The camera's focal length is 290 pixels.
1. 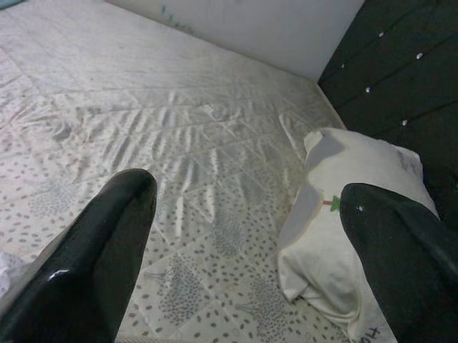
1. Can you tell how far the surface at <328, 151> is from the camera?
27.4in
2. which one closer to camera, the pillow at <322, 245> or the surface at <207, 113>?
The pillow at <322, 245>
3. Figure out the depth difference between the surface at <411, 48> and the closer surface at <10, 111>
15.3in
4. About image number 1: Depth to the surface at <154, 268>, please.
17.2in
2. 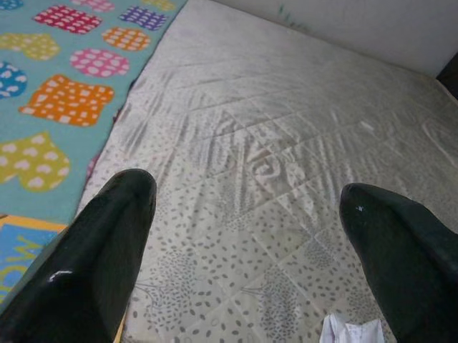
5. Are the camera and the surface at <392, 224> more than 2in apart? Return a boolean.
True
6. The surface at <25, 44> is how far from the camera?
25.2in
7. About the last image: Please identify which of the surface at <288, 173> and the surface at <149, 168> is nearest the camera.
The surface at <149, 168>
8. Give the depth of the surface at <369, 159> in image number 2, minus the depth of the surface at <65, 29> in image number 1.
-7.4in
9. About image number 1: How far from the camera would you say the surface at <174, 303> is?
16.1in
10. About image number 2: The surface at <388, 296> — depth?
3.0in
